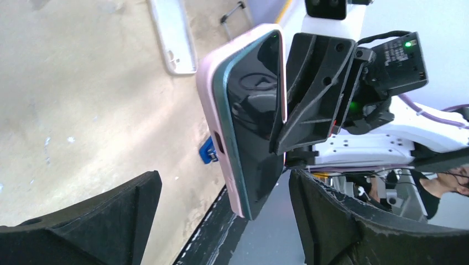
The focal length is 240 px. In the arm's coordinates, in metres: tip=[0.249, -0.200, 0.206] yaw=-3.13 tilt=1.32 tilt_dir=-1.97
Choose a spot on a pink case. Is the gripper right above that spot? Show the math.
Pink case: at (217, 56)
Spot straight below the gripper: (72, 183)
Error right in the image: about -0.042 m, after correcting for the viewing angle (in raw pixels, the point is right of the landing spot)
Error up in the image: about 0.051 m
Image right, in the arm's axes = (cos(yaw), sin(yaw)) = (cos(-3.13), sin(-3.13)) = (-1.000, -0.012)
Image up, in the arm's axes = (-sin(yaw), cos(yaw)) = (0.012, -1.000)
Move = error right * image right + error up * image up = -0.042 * (-1.000, -0.012) + 0.051 * (0.012, -1.000) = (0.043, -0.050) m
Target = tip + move = (0.249, -0.200) + (0.043, -0.050) = (0.292, -0.250) m
Length of the move = sqrt(0.043^2 + (-0.050)^2) = 0.066 m
Lined up (within 0.02 m)? 0.066 >= 0.02, so no
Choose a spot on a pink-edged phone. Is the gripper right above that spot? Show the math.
Pink-edged phone: at (241, 88)
Spot straight below the gripper: (72, 183)
Error right in the image: about -0.020 m, after correcting for the viewing angle (in raw pixels, the point is right of the landing spot)
Error up in the image: about 0.044 m
Image right, in the arm's axes = (cos(yaw), sin(yaw)) = (cos(-3.13), sin(-3.13)) = (-1.000, -0.012)
Image up, in the arm's axes = (-sin(yaw), cos(yaw)) = (0.012, -1.000)
Move = error right * image right + error up * image up = -0.020 * (-1.000, -0.012) + 0.044 * (0.012, -1.000) = (0.021, -0.044) m
Target = tip + move = (0.249, -0.200) + (0.021, -0.044) = (0.270, -0.244) m
Length of the move = sqrt(0.021^2 + (-0.044)^2) = 0.049 m
Lined up (within 0.02 m)? 0.049 >= 0.02, so no
